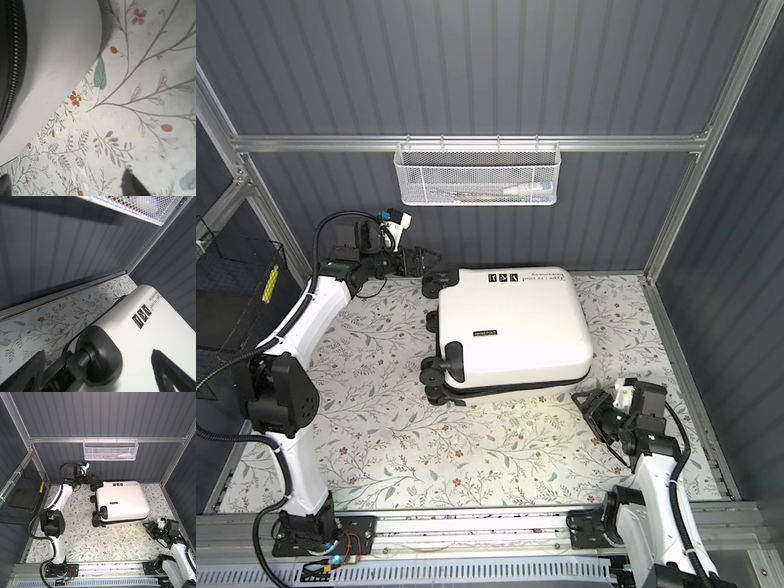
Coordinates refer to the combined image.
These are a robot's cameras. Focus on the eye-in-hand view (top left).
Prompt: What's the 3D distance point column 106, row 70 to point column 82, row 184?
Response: Around 142 mm.

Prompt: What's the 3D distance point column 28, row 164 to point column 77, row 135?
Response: Around 194 mm.

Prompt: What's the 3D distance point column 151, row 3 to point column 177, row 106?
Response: Around 70 mm.

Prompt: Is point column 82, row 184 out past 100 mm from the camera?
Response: Yes.

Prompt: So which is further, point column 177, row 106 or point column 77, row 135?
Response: Point column 77, row 135.

